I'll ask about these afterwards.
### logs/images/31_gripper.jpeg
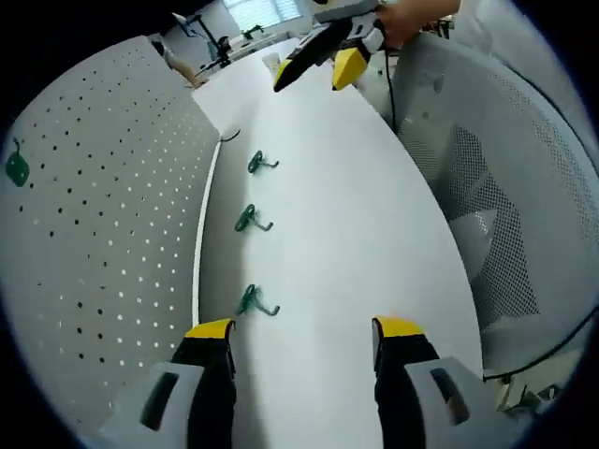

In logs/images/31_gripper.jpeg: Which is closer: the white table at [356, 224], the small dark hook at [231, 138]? the white table
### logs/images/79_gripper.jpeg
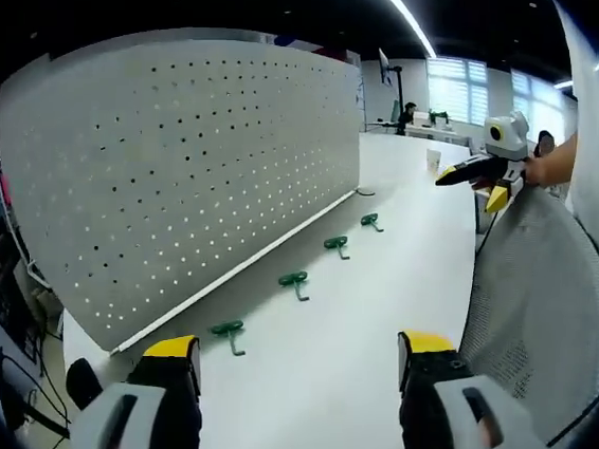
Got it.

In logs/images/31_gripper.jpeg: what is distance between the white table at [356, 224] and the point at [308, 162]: about 5.2 inches
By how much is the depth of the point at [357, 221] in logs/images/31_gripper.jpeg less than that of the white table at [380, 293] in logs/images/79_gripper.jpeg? 2.5 inches
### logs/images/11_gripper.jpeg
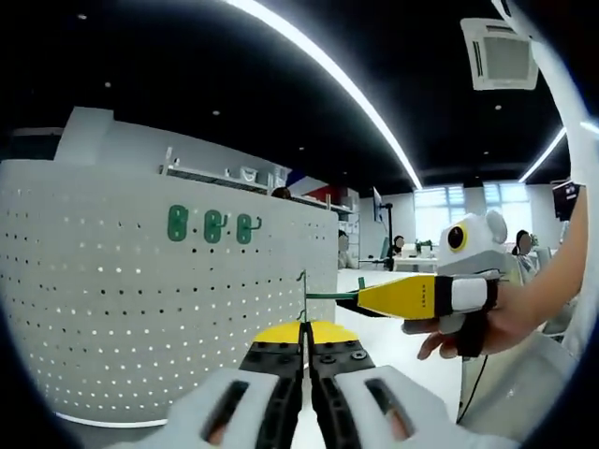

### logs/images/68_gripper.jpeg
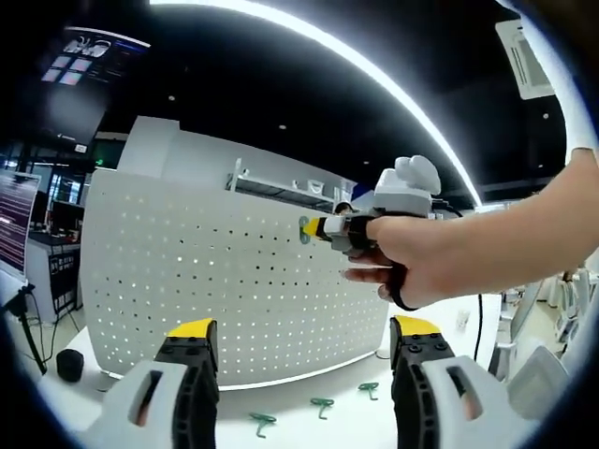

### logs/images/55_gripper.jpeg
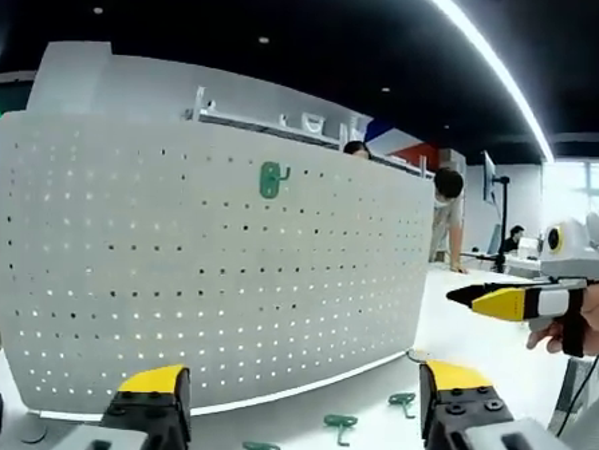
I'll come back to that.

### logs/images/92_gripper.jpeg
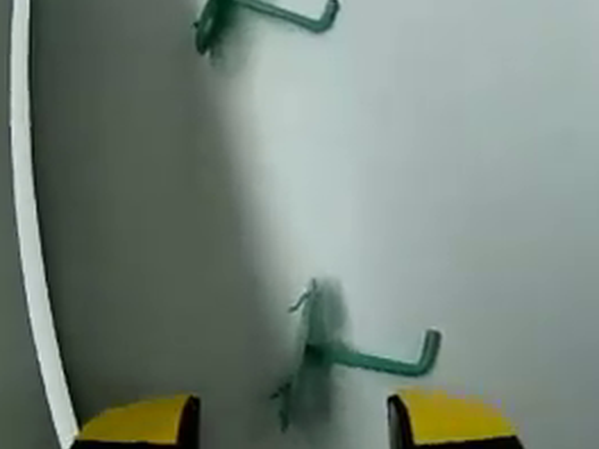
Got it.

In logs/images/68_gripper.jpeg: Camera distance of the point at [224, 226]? about 11.5 inches
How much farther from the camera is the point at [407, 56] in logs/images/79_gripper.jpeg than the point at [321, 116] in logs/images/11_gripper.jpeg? 56.6 inches
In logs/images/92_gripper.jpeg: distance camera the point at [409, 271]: about 5.7 inches
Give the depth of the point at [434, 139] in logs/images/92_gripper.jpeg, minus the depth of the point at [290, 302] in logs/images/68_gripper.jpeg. -7.8 inches
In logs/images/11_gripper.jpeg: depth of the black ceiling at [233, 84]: about 68.2 inches
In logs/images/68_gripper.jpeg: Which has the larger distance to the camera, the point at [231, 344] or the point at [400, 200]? the point at [231, 344]
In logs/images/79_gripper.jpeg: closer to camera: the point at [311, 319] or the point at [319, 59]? the point at [311, 319]
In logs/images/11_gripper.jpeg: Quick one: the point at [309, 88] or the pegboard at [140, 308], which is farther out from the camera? the point at [309, 88]
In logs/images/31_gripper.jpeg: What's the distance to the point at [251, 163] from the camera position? about 12.7 inches
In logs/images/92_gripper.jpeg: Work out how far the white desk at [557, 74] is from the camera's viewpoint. about 5.7 inches
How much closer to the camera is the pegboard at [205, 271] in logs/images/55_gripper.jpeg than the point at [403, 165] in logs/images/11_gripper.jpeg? 133.0 inches
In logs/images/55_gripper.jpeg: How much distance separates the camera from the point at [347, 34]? about 85.7 inches
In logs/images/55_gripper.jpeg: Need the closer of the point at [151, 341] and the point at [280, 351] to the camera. the point at [151, 341]
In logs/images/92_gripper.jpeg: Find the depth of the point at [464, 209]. about 5.7 inches
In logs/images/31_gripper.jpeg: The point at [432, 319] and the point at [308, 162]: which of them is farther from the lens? the point at [308, 162]
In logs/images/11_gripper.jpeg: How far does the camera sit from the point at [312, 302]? about 16.0 inches
